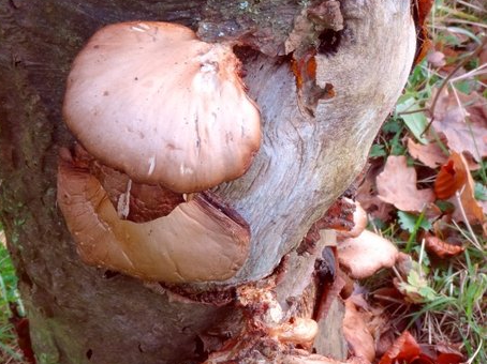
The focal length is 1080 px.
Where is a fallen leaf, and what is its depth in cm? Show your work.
Location: (358, 331)
Edges: (348, 299), (370, 362)
Apparent size = sqrt((370 - 348)**2 + (362 - 299)**2) = 67 px
Physical size ~ 7.7 cm
Distance from the camera = focal length * physical size / apparent size = 1080 * 7.7 / 67 = 124.1 cm
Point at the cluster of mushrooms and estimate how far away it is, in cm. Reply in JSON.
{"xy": [193, 230], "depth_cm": 71.9}
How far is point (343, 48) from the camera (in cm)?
72.4
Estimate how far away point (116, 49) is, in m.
0.668
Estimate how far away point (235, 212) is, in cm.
73.4
